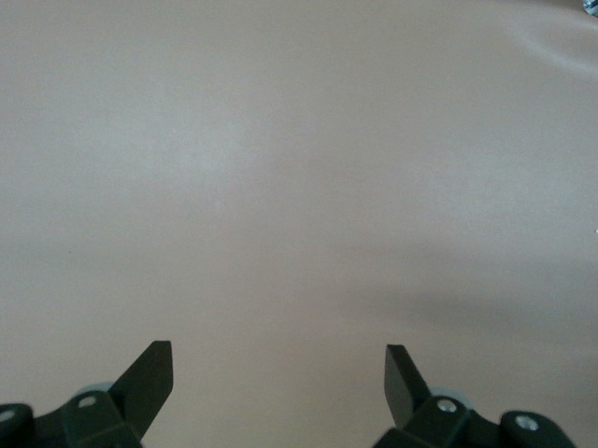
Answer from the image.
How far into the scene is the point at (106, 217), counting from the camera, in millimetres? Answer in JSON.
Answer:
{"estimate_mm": 605}
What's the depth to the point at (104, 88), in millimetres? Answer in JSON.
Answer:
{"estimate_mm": 586}
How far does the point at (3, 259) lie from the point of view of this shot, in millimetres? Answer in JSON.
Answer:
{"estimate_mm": 611}
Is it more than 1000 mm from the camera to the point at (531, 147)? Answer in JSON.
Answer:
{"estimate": false}
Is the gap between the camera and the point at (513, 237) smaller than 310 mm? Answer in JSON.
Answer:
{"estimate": false}
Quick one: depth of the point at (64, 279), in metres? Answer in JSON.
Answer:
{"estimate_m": 0.614}
